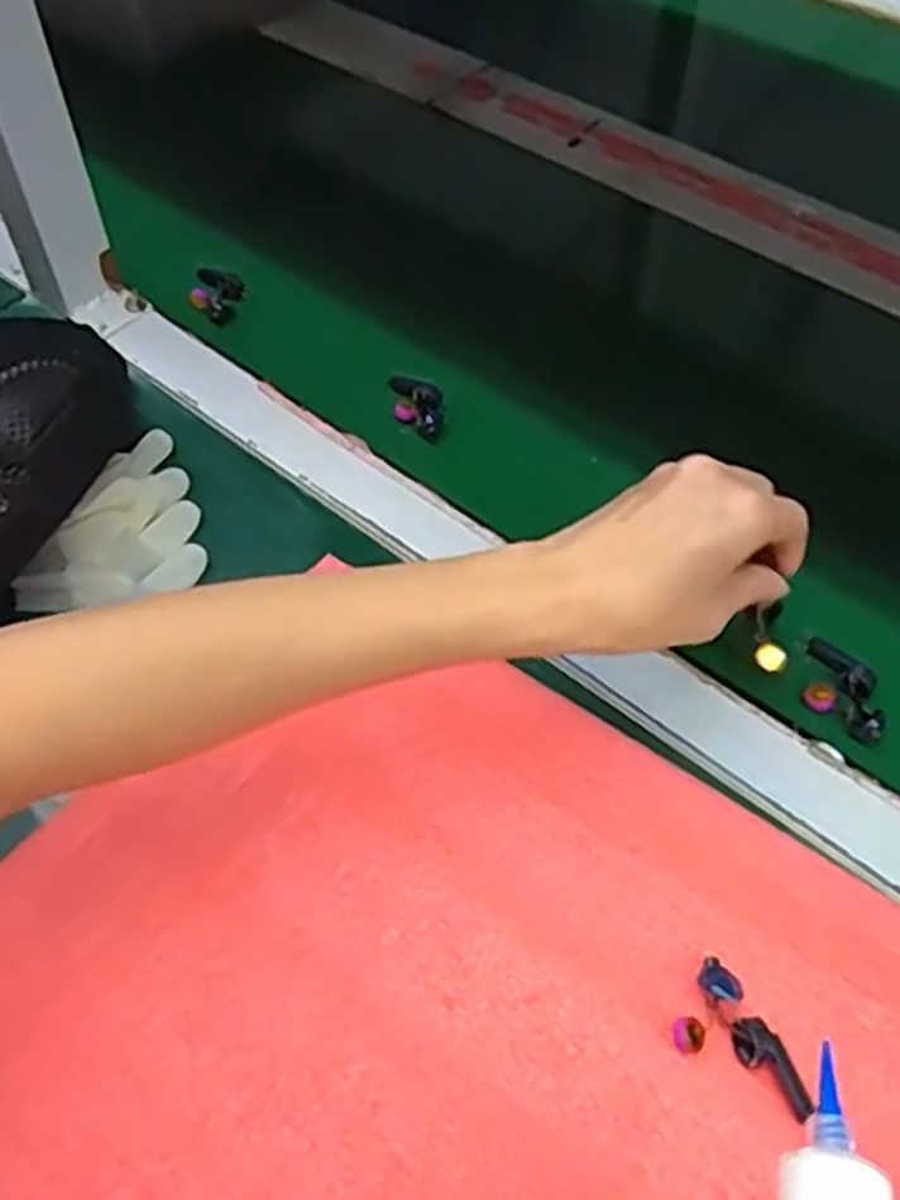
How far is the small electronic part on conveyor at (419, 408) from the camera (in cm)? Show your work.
Edge pixels: (426, 380), (426, 440)
Real size ≈ 3.3 cm
Size in the image = 440 - 380 = 60 px
Focal length ≈ 940 px
Depth = focal length × real size / size in the image = 940 × 3.3 / 60 = 51.7 cm
